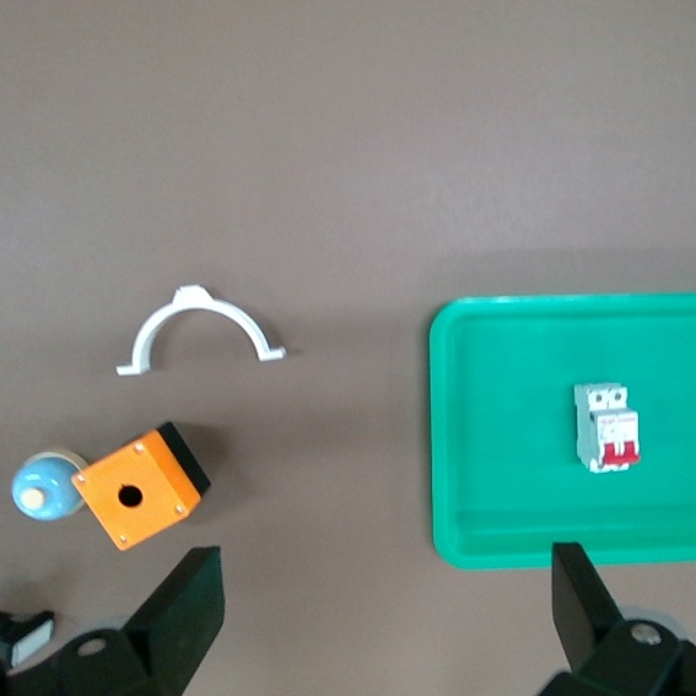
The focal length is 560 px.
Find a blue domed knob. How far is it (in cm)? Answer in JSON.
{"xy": [45, 493], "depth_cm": 50.2}
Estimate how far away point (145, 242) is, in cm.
50.7
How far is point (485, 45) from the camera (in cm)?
48.8
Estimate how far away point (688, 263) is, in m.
0.526
